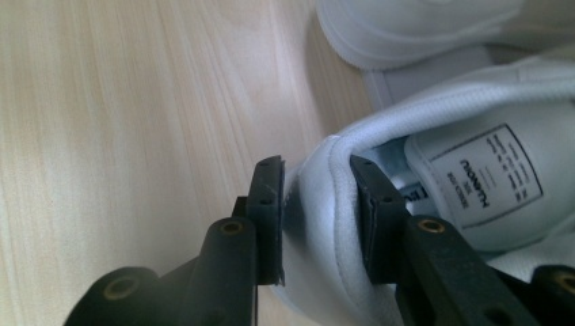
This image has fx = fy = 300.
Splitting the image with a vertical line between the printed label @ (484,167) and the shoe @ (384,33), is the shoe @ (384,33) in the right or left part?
left

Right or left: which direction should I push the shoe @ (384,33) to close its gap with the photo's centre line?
left

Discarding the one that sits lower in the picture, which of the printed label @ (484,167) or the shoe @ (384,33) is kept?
the shoe

